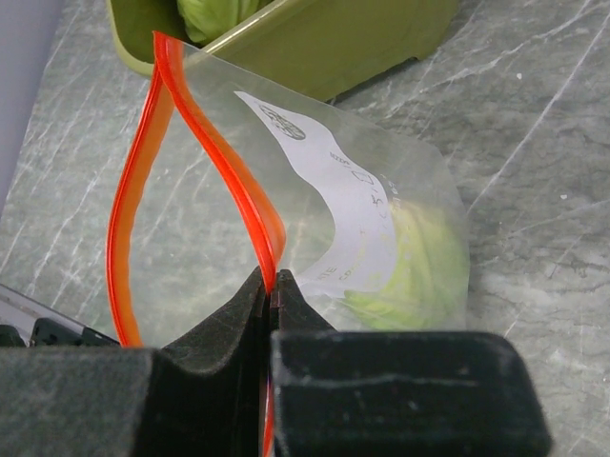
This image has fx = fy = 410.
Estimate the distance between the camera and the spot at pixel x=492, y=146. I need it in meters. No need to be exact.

approx. 0.35 metres

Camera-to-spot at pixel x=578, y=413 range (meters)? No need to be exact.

approx. 0.30 metres

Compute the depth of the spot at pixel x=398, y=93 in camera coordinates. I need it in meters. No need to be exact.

approx. 0.39 metres

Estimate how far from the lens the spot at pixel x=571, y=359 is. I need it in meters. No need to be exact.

approx. 0.31 metres

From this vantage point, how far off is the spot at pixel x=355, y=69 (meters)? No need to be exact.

approx. 0.36 metres

